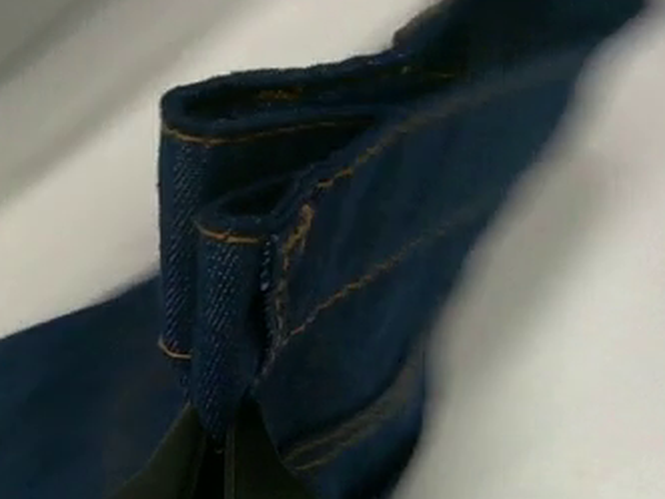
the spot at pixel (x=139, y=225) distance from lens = 34 centimetres.
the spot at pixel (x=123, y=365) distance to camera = 32 centimetres.
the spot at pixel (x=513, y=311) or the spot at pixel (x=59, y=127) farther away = The spot at pixel (x=59, y=127).
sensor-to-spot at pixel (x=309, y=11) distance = 34 centimetres.
